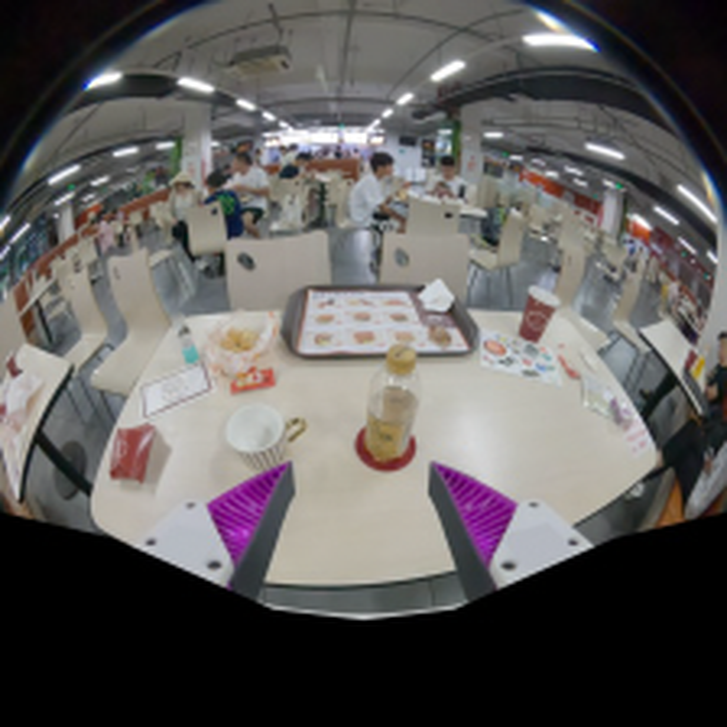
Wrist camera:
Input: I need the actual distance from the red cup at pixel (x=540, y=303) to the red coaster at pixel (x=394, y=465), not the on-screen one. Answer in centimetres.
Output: Approximately 50 centimetres.
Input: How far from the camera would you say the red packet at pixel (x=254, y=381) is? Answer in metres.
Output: 0.48 metres or so.
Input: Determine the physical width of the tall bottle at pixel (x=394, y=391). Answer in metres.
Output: About 0.05 metres.
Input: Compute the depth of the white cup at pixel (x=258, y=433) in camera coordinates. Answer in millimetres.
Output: Roughly 387 millimetres.
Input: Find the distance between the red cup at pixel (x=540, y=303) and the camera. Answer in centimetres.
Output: Approximately 56 centimetres.
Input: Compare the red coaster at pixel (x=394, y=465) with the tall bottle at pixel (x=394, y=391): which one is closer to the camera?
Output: The tall bottle is closest.
